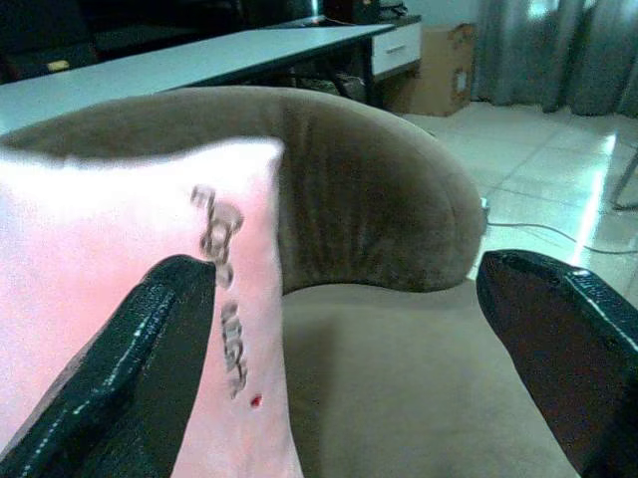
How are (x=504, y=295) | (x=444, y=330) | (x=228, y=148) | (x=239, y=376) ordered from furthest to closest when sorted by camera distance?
(x=444, y=330), (x=228, y=148), (x=239, y=376), (x=504, y=295)

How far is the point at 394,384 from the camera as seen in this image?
48.8 cm

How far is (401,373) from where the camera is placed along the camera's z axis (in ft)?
1.651

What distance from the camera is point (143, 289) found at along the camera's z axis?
75 millimetres

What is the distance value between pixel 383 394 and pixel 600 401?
44.2 cm

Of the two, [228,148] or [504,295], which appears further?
[228,148]

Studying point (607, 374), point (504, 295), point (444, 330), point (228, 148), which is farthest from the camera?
point (444, 330)

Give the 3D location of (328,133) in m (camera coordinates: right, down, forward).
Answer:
(0.018, -0.160, 0.630)

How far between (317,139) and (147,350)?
1.957 ft

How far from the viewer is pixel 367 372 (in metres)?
0.511

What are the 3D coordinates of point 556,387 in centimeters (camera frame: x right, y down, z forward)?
(4.5, 2.8, 7.6)

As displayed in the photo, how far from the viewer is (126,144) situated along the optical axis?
57.0cm

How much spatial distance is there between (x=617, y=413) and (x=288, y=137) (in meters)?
0.617

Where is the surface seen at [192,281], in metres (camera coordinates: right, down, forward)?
(-0.025, 0.009, 0.083)

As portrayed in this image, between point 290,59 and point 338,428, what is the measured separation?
0.771m

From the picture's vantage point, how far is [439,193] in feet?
1.931

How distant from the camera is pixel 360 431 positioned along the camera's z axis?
1.440ft

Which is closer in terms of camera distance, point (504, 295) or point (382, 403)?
point (504, 295)

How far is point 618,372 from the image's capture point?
62 mm

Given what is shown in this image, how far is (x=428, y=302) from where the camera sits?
0.633 meters

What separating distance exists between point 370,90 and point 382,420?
0.961 metres

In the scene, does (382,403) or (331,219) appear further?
(331,219)

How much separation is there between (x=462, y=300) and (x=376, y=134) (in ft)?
0.947
